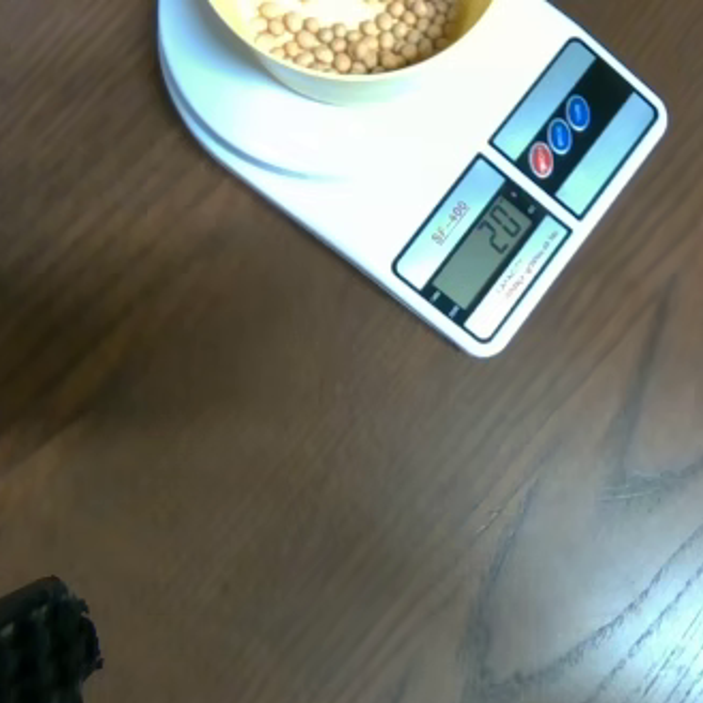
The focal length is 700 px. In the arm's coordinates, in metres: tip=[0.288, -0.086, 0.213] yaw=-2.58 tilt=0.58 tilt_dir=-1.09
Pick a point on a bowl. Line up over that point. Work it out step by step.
Bowl: at (338, 88)
Where the gripper would land: (397, 520)
Offset right in the image ≈ -0.026 m
Offset up in the image ≈ 0.163 m
Image right, in the arm's axes = (cos(yaw), sin(yaw)) = (cos(-2.58), sin(-2.58)) = (-0.846, -0.533)
Image up, in the arm's axes = (-sin(yaw), cos(yaw)) = (0.533, -0.846)
Move = offset right × image right + offset up × image up = -0.026 × (-0.846, -0.533) + 0.163 × (0.533, -0.846) = (0.109, -0.124) m
Goal = tip + move = (0.288, -0.086) + (0.109, -0.124) = (0.397, -0.210) m
Distance to move = √(0.109² + (-0.124)²) = 0.165 m
Lined up before the move (within 0.02 m)? 0.165 ≥ 0.02, so no
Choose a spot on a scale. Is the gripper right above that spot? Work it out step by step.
Scale: at (456, 182)
Where the gripper would land: (397, 520)
Offset right in the image ≈ 0.023 m
Offset up in the image ≈ 0.149 m
Image right, in the arm's axes = (cos(yaw), sin(yaw)) = (cos(-2.58), sin(-2.58)) = (-0.846, -0.533)
Image up, in the arm's axes = (-sin(yaw), cos(yaw)) = (0.533, -0.846)
Move = offset right × image right + offset up × image up = 0.023 × (-0.846, -0.533) + 0.149 × (0.533, -0.846) = (0.060, -0.138) m
Goal = tip + move = (0.288, -0.086) + (0.060, -0.138) = (0.348, -0.224) m
Distance to move = √(0.060² + (-0.138)²) = 0.150 m
Lined up (within 0.02 m)? 0.150 ≥ 0.02, so no
